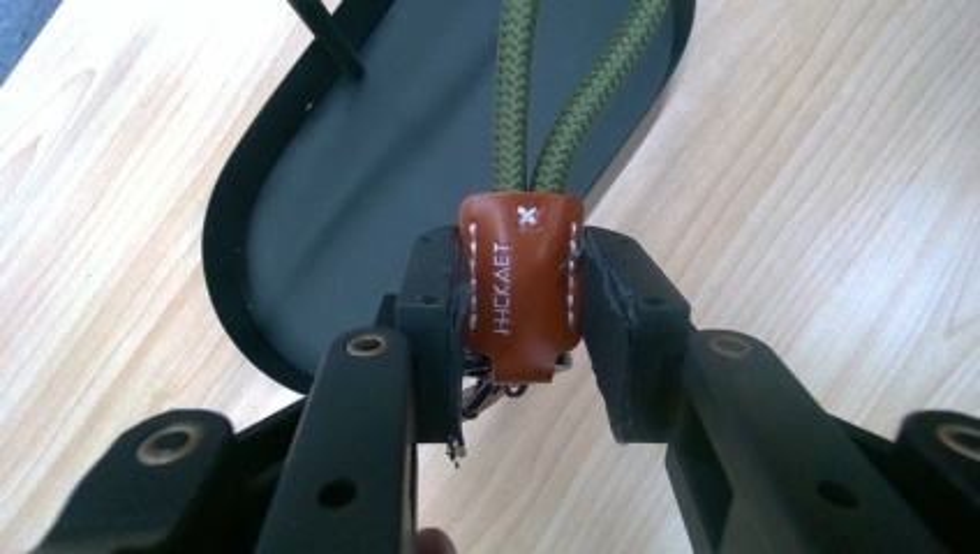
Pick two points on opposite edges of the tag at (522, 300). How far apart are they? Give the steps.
Real size ≈ 3.6 cm
Opposite edges: (522, 192), (522, 382)
Apparent size = 382 - 192 = 190 px
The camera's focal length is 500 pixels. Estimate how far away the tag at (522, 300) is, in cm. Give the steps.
Depth = focal length * real size / apparent size = 500 * 3.6 / 190 = 9.5 cm
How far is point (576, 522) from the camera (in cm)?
25.6
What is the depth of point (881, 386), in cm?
24.5
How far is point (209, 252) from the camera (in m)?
0.25
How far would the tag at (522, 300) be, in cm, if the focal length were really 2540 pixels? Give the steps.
Depth = focal length * real size / apparent size = 2540 * 3.6 / 190 = 48.1 cm
